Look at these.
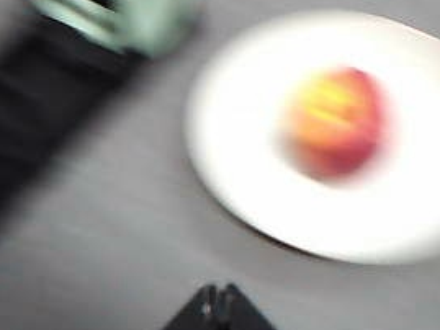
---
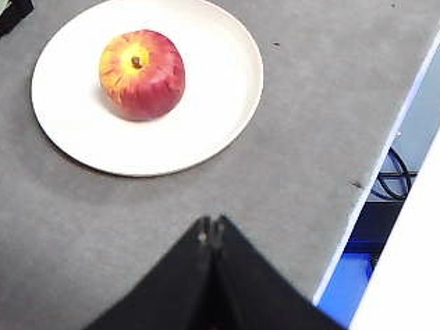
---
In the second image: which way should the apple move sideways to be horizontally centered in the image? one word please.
right

